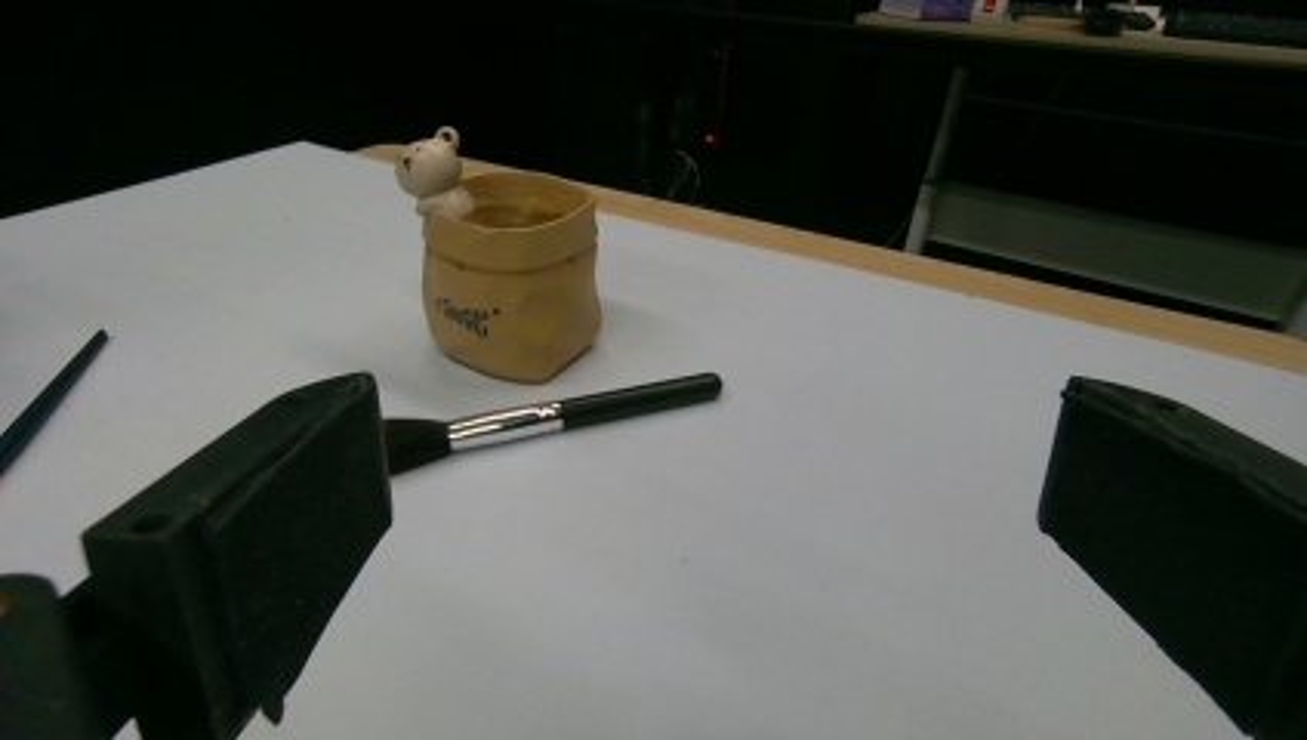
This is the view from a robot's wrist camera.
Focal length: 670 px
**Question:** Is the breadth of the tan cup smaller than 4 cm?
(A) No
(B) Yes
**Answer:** (A) No

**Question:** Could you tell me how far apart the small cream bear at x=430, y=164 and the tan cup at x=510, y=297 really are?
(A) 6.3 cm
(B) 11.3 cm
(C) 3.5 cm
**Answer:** (A) 6.3 cm

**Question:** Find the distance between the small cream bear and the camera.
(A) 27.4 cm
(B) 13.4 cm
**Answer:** (A) 27.4 cm

